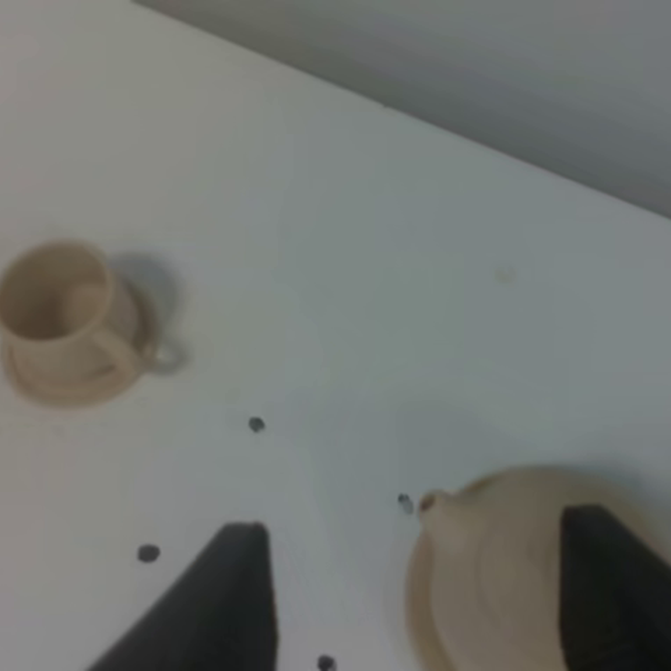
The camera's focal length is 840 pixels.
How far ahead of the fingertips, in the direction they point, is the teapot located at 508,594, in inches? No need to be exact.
Around 5 in to go.

